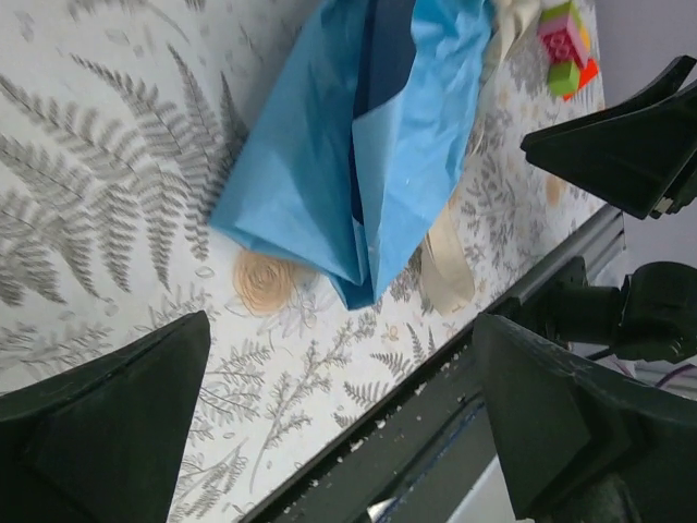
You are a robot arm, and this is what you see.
Taking the cream ribbon at pixel x=447, y=278 as reference, the blue paper at pixel x=286, y=207 appears on the left side in the photo.
Pushing the cream ribbon at pixel x=447, y=278 to the blue paper at pixel x=286, y=207 moves it, in depth from the camera, closer
